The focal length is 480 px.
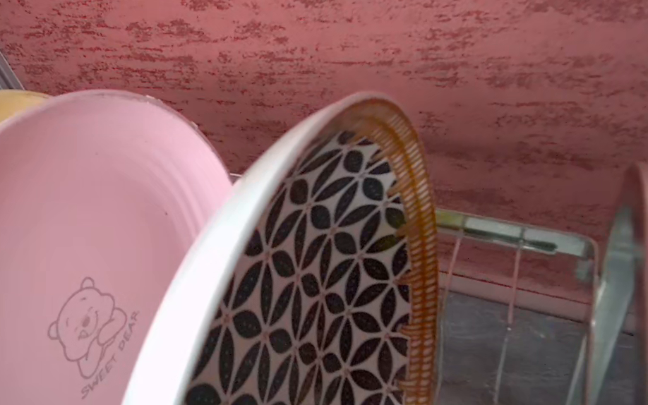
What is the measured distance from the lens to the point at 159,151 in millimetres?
210

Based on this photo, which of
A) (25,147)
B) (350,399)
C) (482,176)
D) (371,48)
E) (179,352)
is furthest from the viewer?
(482,176)

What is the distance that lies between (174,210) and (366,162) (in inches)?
4.19

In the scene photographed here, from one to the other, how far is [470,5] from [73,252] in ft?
1.12

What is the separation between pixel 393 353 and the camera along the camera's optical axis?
22.6 centimetres

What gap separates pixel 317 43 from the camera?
459 mm

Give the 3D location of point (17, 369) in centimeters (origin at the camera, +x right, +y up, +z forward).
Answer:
(-11.7, -6.1, 16.2)

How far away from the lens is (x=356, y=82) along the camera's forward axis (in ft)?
1.57

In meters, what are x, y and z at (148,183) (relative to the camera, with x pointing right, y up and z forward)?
(-0.082, 0.008, 0.212)

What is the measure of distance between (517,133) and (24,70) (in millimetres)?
663

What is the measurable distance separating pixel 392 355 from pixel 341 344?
3.0 centimetres

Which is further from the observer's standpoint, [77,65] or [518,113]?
[77,65]

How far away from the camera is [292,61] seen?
482 mm

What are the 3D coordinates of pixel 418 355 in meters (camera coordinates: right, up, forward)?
(0.038, -0.063, 0.232)

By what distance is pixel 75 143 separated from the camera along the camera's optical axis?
0.549ft

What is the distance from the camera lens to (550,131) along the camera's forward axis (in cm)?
45.9

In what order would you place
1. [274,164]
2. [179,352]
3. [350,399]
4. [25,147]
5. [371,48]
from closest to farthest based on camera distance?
1. [179,352]
2. [274,164]
3. [25,147]
4. [350,399]
5. [371,48]

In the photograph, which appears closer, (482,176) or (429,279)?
(429,279)

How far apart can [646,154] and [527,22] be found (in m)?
0.14

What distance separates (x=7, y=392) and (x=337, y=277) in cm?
13.2

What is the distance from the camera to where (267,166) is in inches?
3.95

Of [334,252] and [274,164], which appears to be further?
[334,252]

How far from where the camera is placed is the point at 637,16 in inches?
14.86
